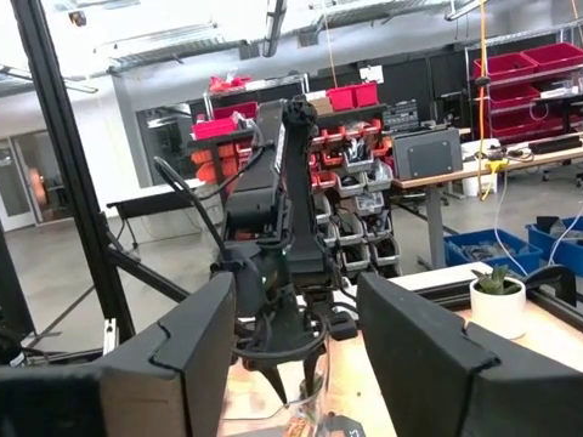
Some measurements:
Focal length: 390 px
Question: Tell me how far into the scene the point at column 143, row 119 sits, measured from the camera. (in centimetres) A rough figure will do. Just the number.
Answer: 484

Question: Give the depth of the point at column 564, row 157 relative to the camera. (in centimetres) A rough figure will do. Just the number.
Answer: 228

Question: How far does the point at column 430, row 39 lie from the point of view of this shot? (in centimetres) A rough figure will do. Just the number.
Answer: 475

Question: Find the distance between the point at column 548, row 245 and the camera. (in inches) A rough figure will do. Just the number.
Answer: 104

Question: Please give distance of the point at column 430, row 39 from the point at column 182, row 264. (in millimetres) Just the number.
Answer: 3829

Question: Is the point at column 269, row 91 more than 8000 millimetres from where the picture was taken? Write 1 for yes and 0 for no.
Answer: 0

